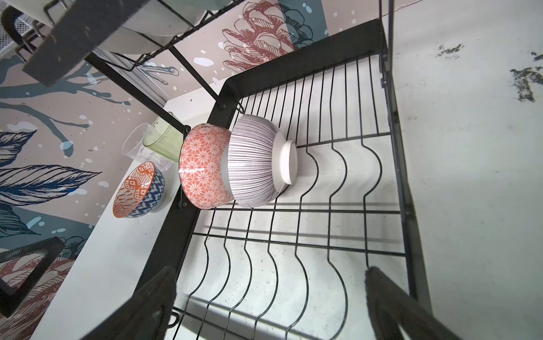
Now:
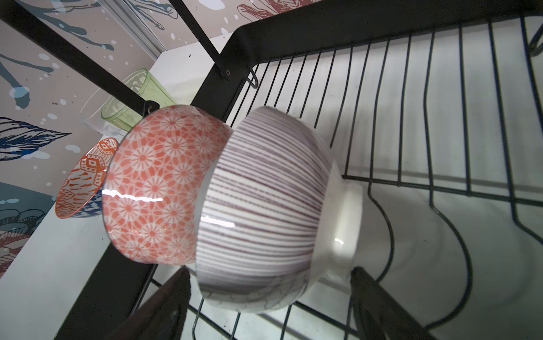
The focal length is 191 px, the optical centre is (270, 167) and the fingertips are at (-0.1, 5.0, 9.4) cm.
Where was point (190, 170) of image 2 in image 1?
[217, 148]
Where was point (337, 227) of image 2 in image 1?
[280, 158]
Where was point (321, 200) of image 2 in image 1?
[271, 147]
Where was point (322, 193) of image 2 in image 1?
[272, 143]
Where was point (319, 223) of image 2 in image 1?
[271, 157]
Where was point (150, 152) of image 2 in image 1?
[198, 142]
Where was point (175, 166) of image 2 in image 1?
[210, 146]
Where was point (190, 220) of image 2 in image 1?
[219, 170]
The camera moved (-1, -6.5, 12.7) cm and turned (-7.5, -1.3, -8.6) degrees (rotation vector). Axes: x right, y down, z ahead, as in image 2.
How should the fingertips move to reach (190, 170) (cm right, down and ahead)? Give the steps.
Match in image 1: (217, 148)
Lens distortion: small
Without the rotation = (217, 148) rotated by (7.5, 1.3, 8.6) degrees = (226, 115)
Disparity in y = 115 - 170 = -55 px
Pixels from centre = 115 - 167 = -52 px
Depth = (focal length * move down - pixels from centre * move ahead) / disparity = (191 * (-6.5) - (-52) * 12.7) / (-55) = (-1241.5 - (-660.4)) / (-55) = -581.1 / (-55) = 10.6 cm
Right of the camera = (x - centre x) * depth / focal length = (190 - 270) * 10.6 / 191 = -4.4 cm
Down from the camera = (y - centre y) * depth / focal length = (170 - 167) * 10.6 / 191 = 0.2 cm
From the fingertips = (right, down, depth) - fingertips = (-4.4, 0.2, 10.6) - (-0.1, 5.0, 9.4) = (-4.3, -4.8, 1.2) cm
Between the fingers? no
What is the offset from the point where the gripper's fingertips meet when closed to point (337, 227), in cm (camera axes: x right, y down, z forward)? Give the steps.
Match in image 1: (280, 158)
Lens distortion: small
Without the rotation = (280, 158) rotated by (7.5, 1.3, 8.6) degrees = (288, 135)
Disparity in y = 135 - 227 = -92 px
Pixels from centre = 135 - 167 = -32 px
Depth = (focal length * move down - pixels from centre * move ahead) / disparity = (191 * (-6.5) - (-32) * 12.7) / (-92) = (-1241.5 - (-406.4)) / (-92) = -835.1 / (-92) = 9.1 cm
Right of the camera ~ 3.2 cm
Down from the camera ~ 2.7 cm
From the fingertips = (right, down, depth) - fingertips = (3.2, 2.7, 9.1) - (-0.1, 5.0, 9.4) = (3.3, -2.3, -0.3) cm
Between the fingers? no
